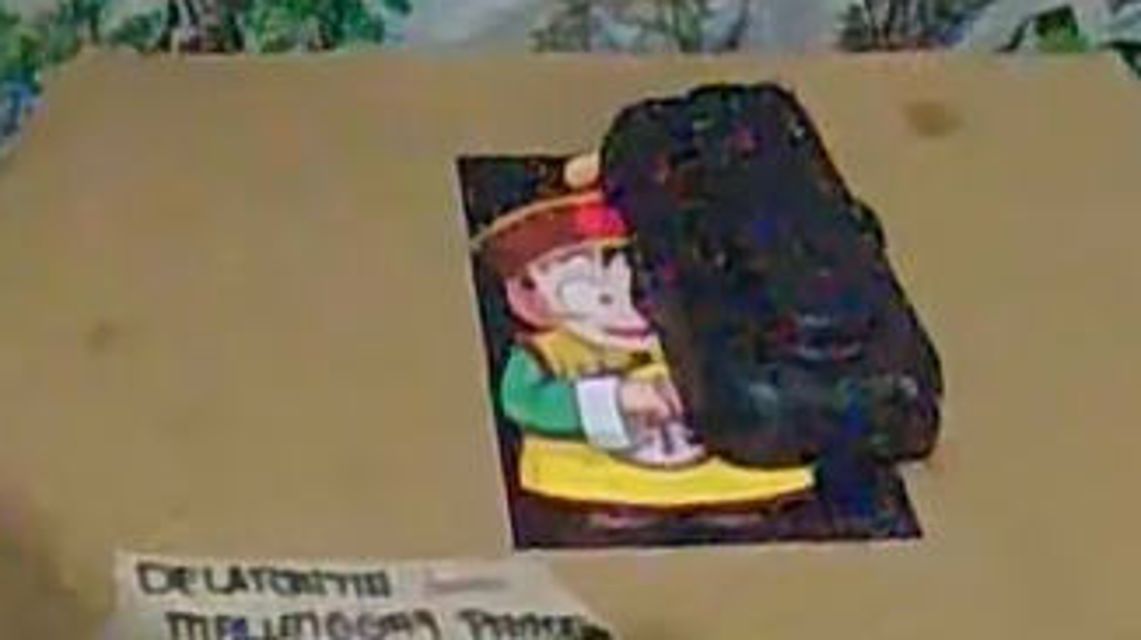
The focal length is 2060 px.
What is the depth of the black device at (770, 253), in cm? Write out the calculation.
Edges: (696, 87), (845, 467)
Physical size ≈ 8.8 cm
Size in pixels = √((845 - 696)² + (467 - 87)²) = 408 px
Distance = focal length × physical size / size in pixels = 2060 × 8.8 / 408 = 44.4 cm
